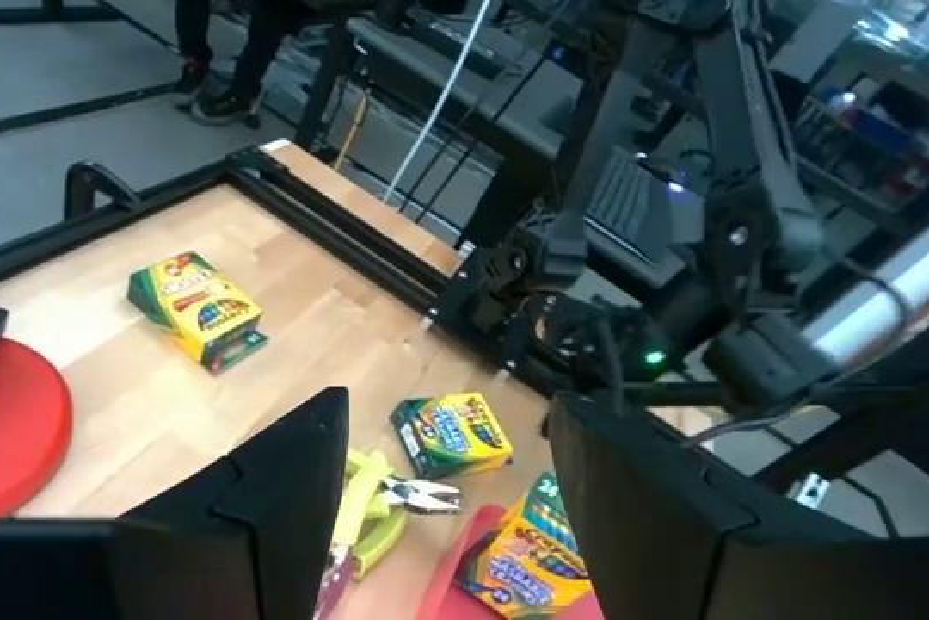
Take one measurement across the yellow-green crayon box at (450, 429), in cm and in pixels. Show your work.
Real size ~ 7.5 cm
Opposite edges: (445, 397), (457, 472)
Size in pixels = sqrt((457 - 445)**2 + (472 - 397)**2) = 76 px
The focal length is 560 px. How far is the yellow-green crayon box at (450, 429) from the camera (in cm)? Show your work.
Distance from the camera = focal length * real size / size in pixels = 560 * 7.5 / 76 = 55.3 cm
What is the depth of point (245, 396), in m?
0.487
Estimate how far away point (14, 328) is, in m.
0.440
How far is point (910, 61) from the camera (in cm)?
285.1
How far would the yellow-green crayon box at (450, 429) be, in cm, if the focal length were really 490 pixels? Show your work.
Distance from the camera = focal length * real size / size in pixels = 490 * 7.5 / 76 = 48.4 cm
